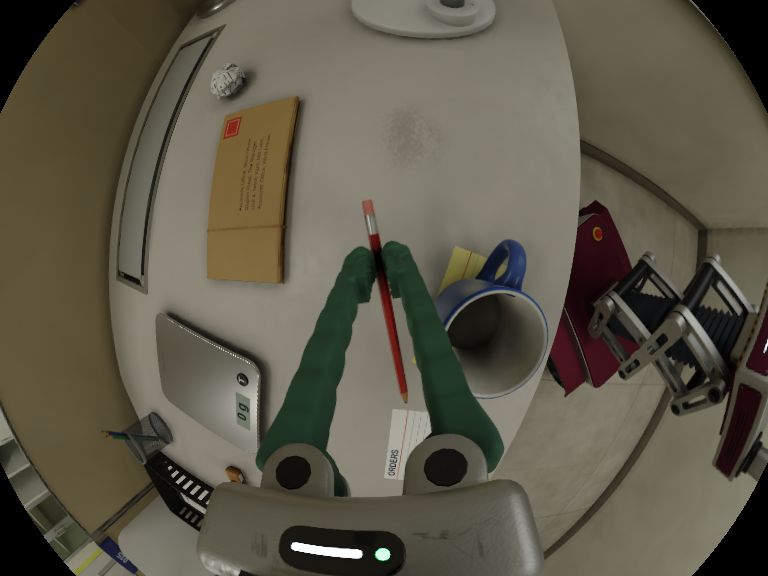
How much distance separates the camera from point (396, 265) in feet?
0.46

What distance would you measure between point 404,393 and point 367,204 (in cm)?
15.6

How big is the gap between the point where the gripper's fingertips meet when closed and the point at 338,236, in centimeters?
9.7

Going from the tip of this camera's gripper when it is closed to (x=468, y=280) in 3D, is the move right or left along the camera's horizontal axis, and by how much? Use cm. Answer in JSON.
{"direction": "right", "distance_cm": 7.7}

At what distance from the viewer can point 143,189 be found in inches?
11.02

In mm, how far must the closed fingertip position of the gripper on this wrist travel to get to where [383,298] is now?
26

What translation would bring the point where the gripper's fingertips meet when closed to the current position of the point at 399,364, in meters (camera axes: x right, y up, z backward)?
(0.016, -0.079, -0.025)

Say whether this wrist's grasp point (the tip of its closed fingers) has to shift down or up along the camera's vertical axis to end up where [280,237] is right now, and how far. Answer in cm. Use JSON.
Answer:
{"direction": "up", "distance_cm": 3.5}

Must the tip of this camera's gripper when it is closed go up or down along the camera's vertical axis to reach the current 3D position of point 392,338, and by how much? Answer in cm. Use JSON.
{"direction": "down", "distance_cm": 5.6}

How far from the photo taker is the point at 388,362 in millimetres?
262

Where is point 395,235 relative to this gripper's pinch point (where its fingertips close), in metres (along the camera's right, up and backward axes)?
(0.015, 0.034, -0.073)

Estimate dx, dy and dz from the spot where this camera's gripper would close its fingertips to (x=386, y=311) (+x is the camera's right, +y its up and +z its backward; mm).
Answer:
(5, -34, -10)

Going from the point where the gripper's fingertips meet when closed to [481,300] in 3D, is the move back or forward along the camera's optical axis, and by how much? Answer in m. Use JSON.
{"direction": "forward", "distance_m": 0.063}

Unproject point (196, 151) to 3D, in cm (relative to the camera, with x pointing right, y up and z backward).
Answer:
(-27.3, 19.9, -26.1)

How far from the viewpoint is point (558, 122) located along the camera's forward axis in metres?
0.20

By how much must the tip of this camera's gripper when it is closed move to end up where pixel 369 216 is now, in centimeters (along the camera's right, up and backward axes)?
(-0.6, 2.9, 1.2)

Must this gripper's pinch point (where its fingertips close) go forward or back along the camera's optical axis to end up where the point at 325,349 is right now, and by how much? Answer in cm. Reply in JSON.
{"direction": "back", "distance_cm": 8.3}

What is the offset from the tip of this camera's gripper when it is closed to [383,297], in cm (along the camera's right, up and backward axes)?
(0.3, -2.4, -0.7)
